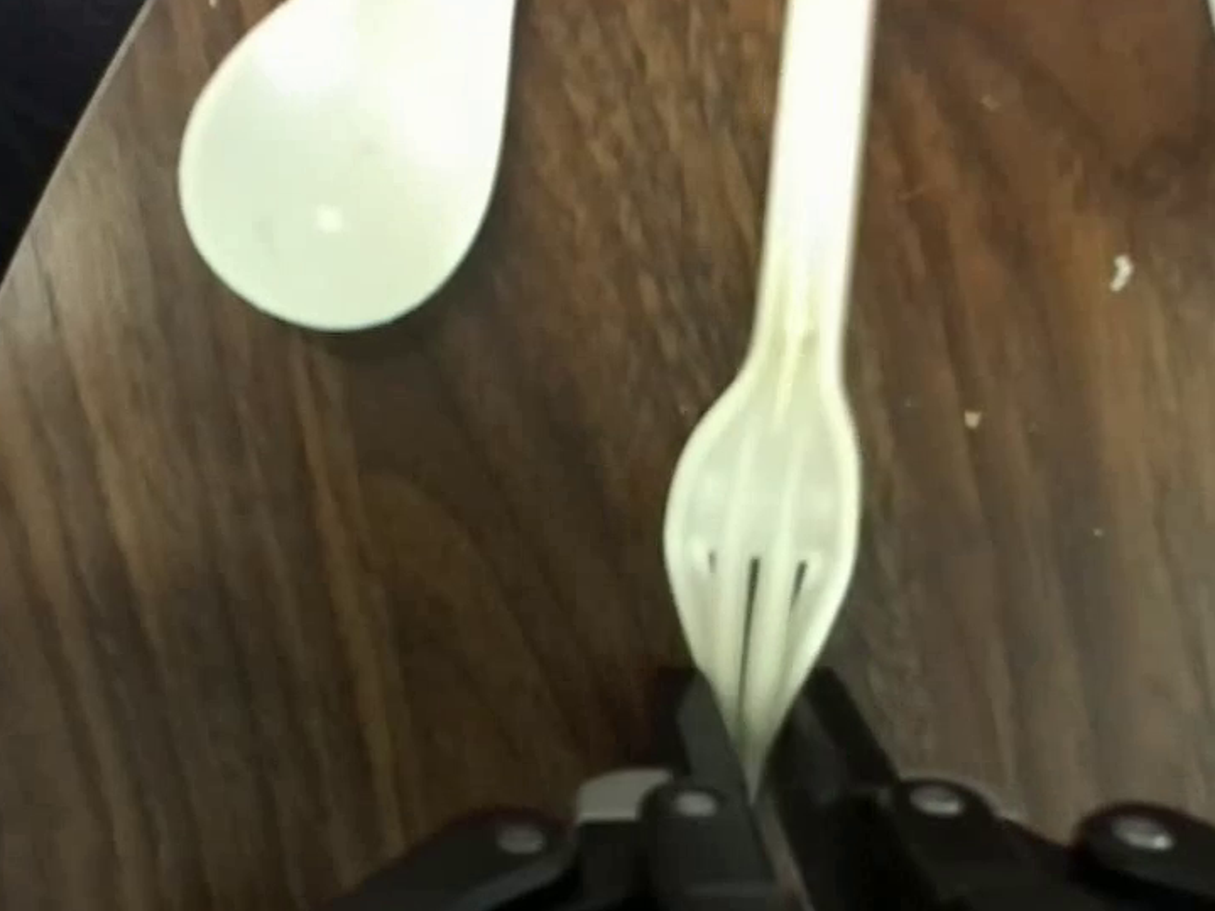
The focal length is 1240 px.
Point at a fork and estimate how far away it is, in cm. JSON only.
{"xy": [766, 479], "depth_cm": 16.5}
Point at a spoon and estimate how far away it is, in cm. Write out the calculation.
Location: (338, 161)
Edge pixels: (186, 130), (495, 162)
Apparent size = √((495 - 186)² + (162 - 130)²) = 311 px
Real size ≈ 3.9 cm
Depth = focal length × real size / apparent size = 1240 × 3.9 / 311 = 15.5 cm
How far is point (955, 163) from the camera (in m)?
0.178
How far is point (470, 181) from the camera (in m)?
0.161
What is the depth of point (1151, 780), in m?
0.192
